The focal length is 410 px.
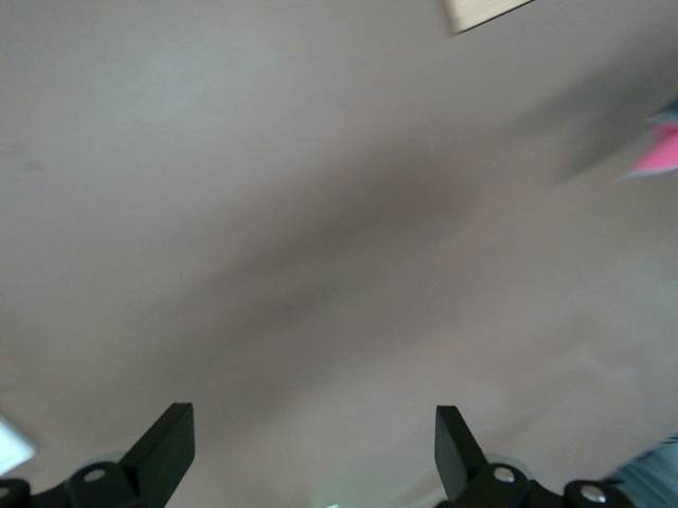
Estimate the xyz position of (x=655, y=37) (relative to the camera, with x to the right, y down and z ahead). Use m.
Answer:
(0.439, -0.311, 0.574)

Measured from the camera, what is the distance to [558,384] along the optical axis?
720 millimetres

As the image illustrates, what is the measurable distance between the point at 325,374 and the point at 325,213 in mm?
238

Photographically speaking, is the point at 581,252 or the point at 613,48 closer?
the point at 613,48

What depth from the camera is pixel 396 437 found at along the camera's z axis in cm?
66.7

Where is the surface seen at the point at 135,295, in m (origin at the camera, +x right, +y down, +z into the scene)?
(-0.257, 0.046, 0.506)

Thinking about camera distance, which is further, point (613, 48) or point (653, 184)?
point (653, 184)

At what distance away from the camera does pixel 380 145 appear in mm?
527

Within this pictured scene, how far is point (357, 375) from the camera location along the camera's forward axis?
61.5cm

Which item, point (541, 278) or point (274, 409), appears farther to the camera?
point (541, 278)

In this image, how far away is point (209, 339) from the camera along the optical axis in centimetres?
54.5

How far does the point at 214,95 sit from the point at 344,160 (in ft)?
0.558

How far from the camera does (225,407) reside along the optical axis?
0.579 meters

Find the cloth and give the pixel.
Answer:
(656, 159)

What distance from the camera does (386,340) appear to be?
0.610 meters

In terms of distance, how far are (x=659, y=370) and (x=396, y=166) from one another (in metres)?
0.669

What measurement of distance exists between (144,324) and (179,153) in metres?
0.219

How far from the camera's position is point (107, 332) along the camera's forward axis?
0.511 meters
